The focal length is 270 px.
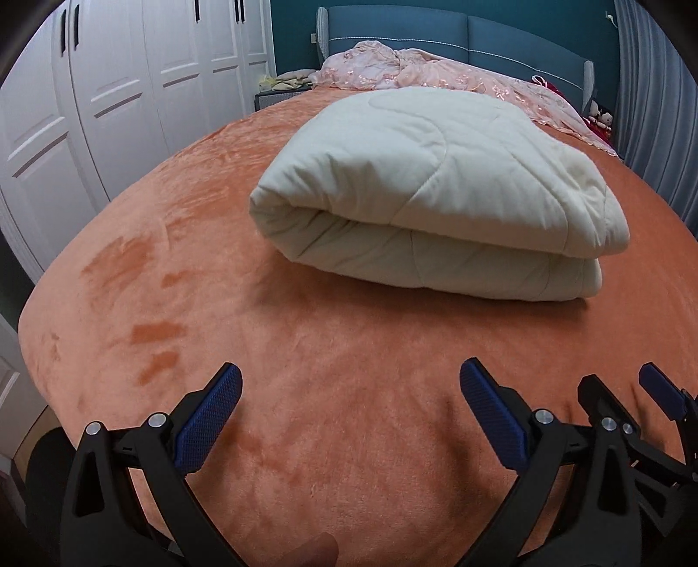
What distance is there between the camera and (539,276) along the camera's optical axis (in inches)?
5.97

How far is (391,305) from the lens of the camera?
170 millimetres

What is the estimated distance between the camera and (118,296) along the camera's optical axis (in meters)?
0.165

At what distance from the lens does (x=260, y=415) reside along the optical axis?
0.386ft

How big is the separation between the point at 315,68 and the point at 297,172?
6.538 ft

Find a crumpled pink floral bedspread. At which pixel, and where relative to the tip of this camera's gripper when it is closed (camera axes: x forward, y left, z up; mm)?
[436,72], offset (832, -437, 1070)

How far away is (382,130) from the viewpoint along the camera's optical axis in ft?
0.433

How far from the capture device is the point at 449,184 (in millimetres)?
119

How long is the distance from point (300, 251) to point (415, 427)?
0.114 meters

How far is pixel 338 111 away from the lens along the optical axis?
0.534ft

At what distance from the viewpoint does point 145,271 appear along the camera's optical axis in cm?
18.6

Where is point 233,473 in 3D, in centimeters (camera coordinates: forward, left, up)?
(9.4, 5.4, -8.9)

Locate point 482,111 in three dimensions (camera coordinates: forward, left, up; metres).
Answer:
(0.151, -0.100, 0.127)

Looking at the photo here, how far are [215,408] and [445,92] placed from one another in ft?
0.897

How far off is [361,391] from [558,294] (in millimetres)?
159

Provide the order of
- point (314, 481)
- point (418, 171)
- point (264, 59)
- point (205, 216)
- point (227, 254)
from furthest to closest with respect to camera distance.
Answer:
point (264, 59) > point (205, 216) > point (227, 254) > point (418, 171) > point (314, 481)

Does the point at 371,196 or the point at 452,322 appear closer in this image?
the point at 371,196

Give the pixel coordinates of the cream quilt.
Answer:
(436, 191)

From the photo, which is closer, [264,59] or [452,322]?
[452,322]
